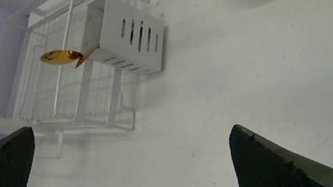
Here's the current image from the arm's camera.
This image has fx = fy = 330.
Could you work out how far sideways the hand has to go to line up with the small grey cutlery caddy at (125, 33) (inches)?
Best guess: 0.5 in left.
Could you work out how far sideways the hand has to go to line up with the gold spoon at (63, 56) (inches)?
Best guess: 3.4 in left.
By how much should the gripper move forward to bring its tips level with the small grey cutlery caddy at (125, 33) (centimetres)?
It's 26.0 cm.
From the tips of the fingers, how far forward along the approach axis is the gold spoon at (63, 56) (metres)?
0.196 m along the approach axis.
